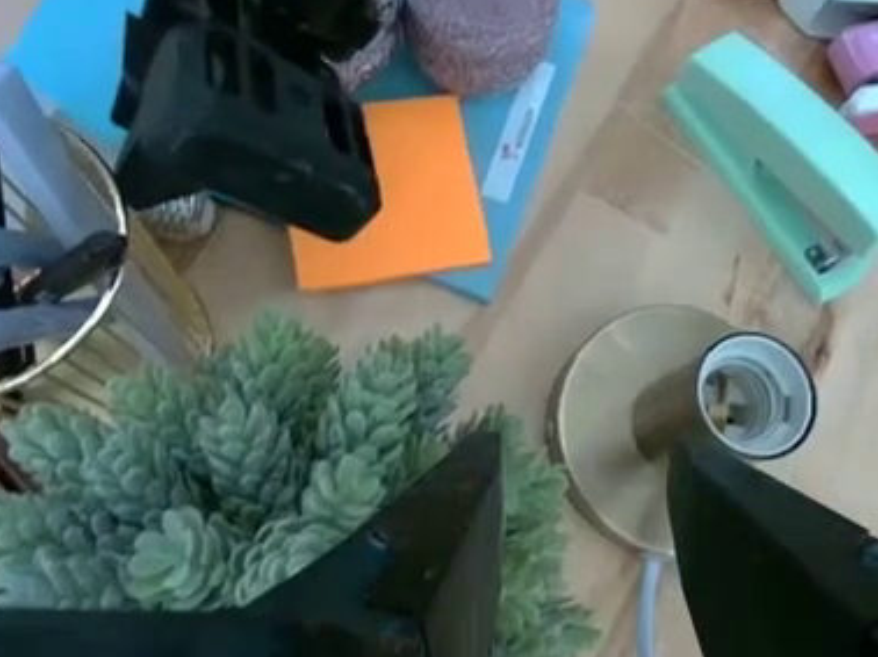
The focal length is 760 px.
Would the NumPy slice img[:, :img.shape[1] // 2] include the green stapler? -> No.
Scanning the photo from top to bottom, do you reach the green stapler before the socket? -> Yes.
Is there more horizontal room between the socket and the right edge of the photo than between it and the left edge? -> No.
